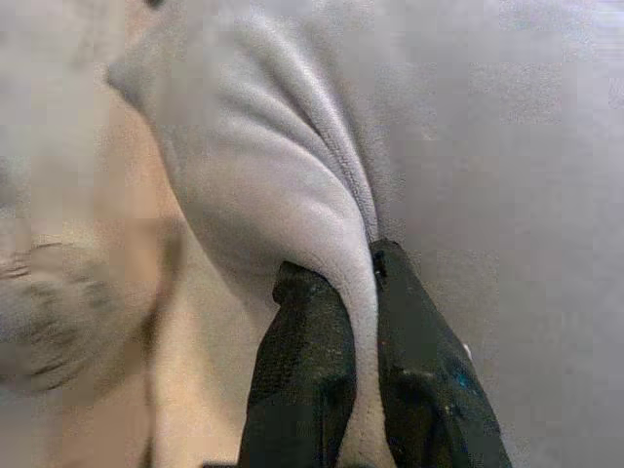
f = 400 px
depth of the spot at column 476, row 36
The spot at column 476, row 36 sits about 4.1 in away.
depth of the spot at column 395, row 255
The spot at column 395, row 255 sits about 3.1 in away.
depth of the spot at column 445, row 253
The spot at column 445, row 253 sits about 3.7 in away.
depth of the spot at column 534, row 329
The spot at column 534, row 329 sits about 3.3 in away.
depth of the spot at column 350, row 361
The spot at column 350, row 361 sits about 2.5 in away.
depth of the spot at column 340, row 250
The spot at column 340, row 250 sits about 3.0 in away.
